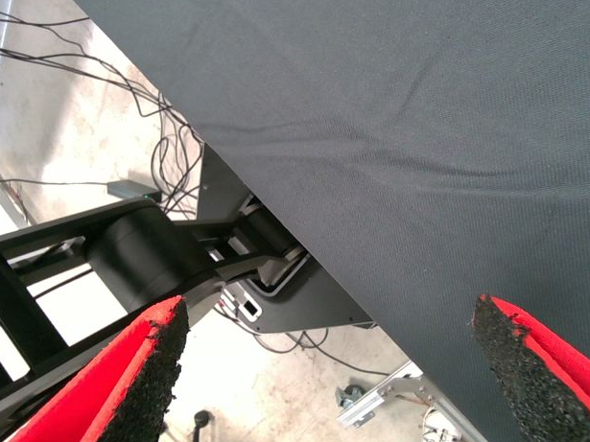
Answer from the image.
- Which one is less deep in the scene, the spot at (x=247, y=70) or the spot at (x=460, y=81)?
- The spot at (x=460, y=81)
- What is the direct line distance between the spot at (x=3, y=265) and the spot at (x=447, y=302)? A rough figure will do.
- ~17 inches
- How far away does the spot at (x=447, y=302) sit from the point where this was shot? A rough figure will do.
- ~7 inches
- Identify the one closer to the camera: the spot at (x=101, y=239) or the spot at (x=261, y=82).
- The spot at (x=261, y=82)
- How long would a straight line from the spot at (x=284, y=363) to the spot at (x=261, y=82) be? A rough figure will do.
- ~58 inches
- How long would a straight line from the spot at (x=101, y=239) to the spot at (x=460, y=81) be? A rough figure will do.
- ~19 inches
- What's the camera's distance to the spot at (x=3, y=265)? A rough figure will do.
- ~16 inches
